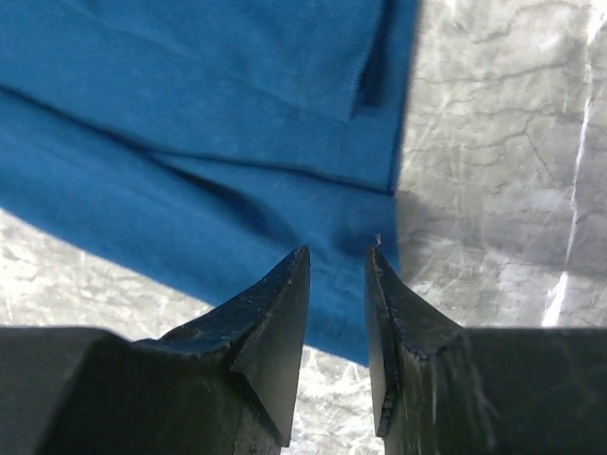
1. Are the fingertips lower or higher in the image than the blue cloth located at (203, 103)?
lower
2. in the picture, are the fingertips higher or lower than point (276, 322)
higher
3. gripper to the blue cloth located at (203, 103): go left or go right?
left
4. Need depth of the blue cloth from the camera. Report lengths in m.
0.168
